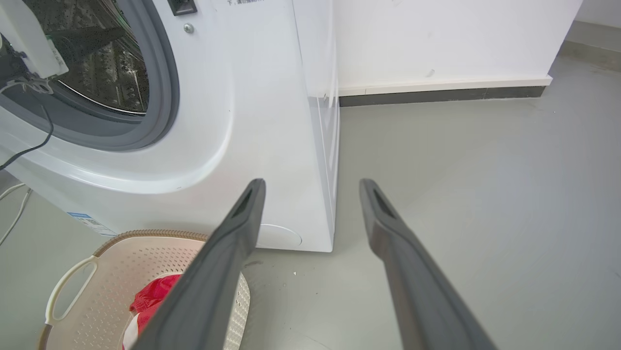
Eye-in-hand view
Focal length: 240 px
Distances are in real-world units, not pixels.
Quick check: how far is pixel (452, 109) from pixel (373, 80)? 11.2 inches.
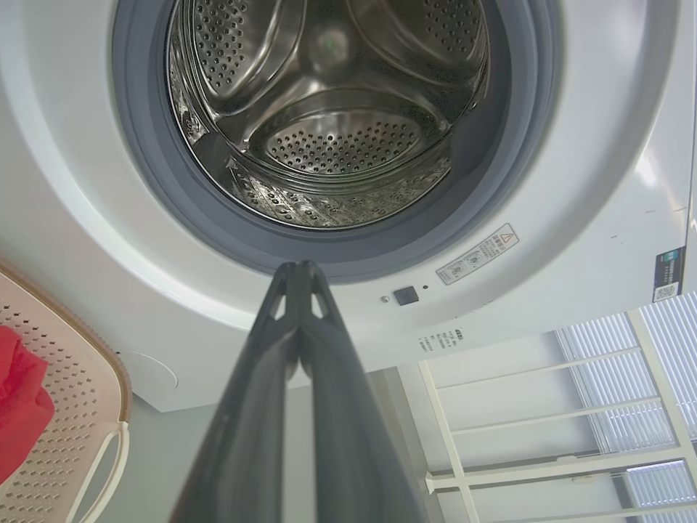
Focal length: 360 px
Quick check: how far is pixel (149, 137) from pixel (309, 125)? 16.1 inches.
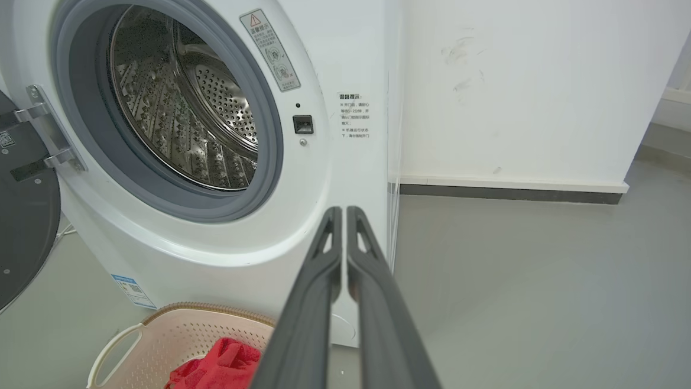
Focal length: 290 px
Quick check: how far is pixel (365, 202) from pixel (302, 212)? 4.0 inches.
